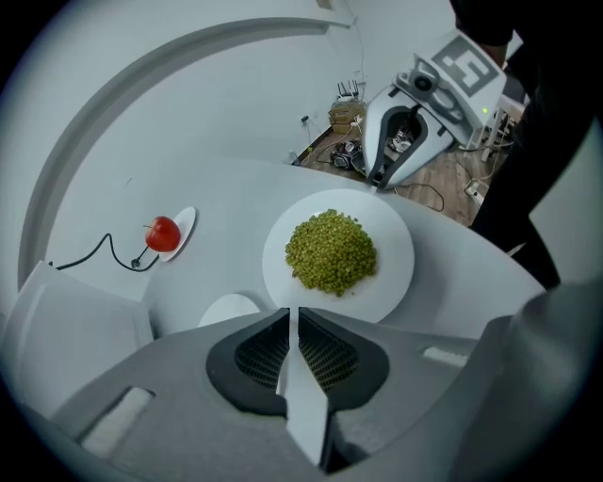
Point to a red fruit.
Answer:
(162,234)

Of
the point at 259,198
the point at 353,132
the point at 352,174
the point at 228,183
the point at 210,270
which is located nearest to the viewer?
the point at 210,270

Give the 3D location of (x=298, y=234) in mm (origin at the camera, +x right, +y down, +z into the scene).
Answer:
(-1, -5, 161)

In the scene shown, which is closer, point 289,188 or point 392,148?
point 289,188

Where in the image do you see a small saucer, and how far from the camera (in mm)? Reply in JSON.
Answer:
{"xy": [186, 223], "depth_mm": 296}

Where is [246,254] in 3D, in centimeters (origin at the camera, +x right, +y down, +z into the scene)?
(-7.3, 2.1, 19.0)

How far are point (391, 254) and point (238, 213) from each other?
235 mm

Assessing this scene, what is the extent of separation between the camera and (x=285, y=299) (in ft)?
0.465

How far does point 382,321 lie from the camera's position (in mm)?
107

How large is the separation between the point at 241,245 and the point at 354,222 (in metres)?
0.157

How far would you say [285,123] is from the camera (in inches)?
45.90

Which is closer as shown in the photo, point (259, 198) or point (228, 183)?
point (259, 198)

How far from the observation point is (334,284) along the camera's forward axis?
12.6 cm

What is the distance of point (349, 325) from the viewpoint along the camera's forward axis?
2.81 inches

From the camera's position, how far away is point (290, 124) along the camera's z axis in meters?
1.204

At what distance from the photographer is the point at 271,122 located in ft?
3.504

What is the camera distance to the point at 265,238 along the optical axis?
0.626 feet

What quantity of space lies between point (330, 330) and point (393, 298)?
74mm

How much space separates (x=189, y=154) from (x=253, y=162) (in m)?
0.867
